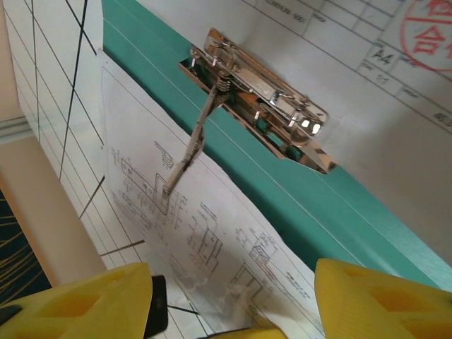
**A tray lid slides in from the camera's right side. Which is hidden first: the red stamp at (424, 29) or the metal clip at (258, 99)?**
the red stamp

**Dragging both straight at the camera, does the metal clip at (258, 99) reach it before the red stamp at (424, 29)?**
no

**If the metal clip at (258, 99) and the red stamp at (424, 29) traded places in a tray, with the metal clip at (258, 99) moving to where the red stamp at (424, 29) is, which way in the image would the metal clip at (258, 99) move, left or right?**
right

